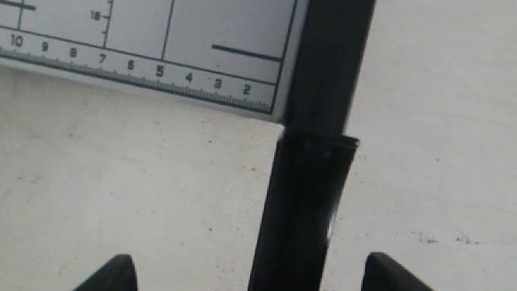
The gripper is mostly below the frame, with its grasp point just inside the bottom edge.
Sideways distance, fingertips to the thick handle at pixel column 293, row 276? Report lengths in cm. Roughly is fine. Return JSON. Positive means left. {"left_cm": -1}
